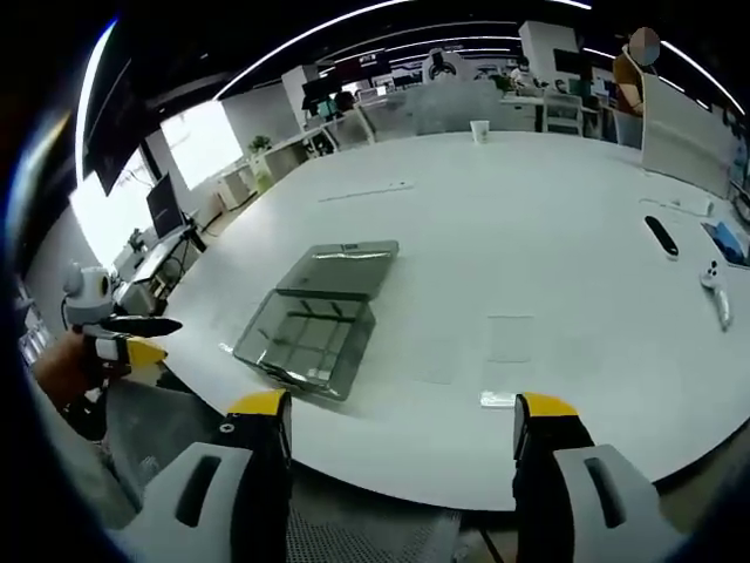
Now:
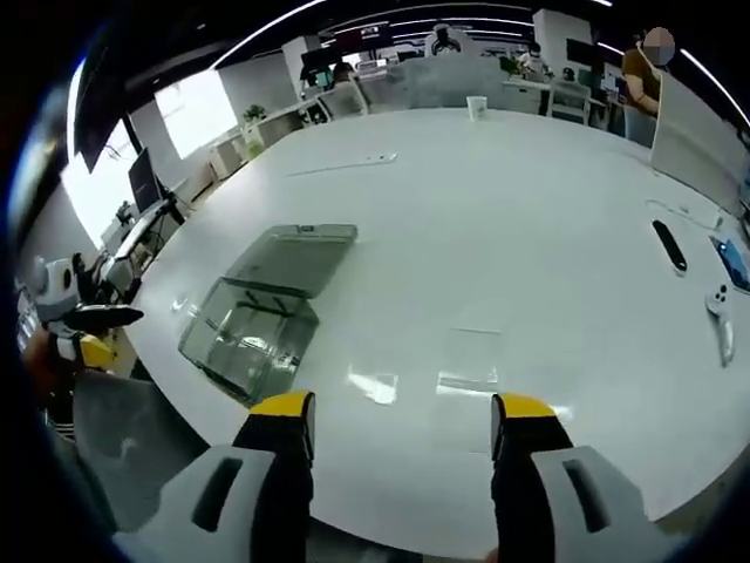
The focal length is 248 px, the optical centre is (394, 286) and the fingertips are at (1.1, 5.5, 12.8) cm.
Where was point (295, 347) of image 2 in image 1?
[356, 346]
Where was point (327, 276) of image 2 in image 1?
[380, 284]
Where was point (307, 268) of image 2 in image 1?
[358, 278]
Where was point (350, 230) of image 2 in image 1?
[393, 245]
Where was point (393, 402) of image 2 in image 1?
[447, 385]
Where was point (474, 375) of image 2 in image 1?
[512, 357]
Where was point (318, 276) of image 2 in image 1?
[370, 284]
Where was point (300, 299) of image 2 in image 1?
[360, 303]
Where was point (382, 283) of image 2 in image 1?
[426, 288]
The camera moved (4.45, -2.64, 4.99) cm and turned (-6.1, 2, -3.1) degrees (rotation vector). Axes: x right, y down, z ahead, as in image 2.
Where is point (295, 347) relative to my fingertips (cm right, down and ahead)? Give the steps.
Match in image 1: (356, 346)
Lens distortion: too large to triangulate
Estimated depth ≈ 21.9 cm
Right of the camera ≈ -9.4 cm
Down from the camera ≈ 5.9 cm
From the fingertips = (right, down, depth) − fingertips = (-9.4, 5.9, 21.9) − (1.1, 5.5, 12.8) = (-10.5, 0.4, 9.1) cm
Between the fingers? no
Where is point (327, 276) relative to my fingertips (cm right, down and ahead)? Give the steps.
Match in image 1: (380, 284)
Lens distortion: small
Corrected for the turn = (380, 284) rotated by (6.1, -2, 3.1) degrees = (372, 256)
Shift in x = 372 − 327 = 45 px
Pixels from centre = 372 − 394 = -22 px
Depth = (focal length × move right − pixels from centre × move ahead) / shift = (248 × 4.45 − (-22) × 4.99) / 45 = (1103.6 − (-109.78)) / 45 = 1213.38 / 45 = 27.0 cm
Right of the camera ≈ -7.5 cm
Down from the camera ≈ -1.1 cm
From the fingertips = (right, down, depth) − fingertips = (-7.5, -1.1, 27.0) − (1.1, 5.5, 12.8) = (-8.6, -6.6, 14.2) cm
Between the fingers? no
